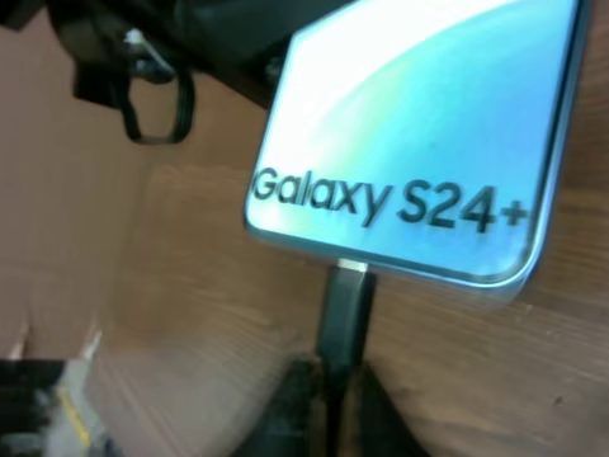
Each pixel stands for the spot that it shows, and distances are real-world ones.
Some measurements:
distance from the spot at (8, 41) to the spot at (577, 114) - 80.3 cm
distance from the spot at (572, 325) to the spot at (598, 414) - 5.0 cm
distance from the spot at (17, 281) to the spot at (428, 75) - 86.2 cm
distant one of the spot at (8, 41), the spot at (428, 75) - The spot at (8, 41)
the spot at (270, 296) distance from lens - 45.6 cm
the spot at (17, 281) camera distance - 75.7 cm
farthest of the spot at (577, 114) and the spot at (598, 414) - The spot at (577, 114)
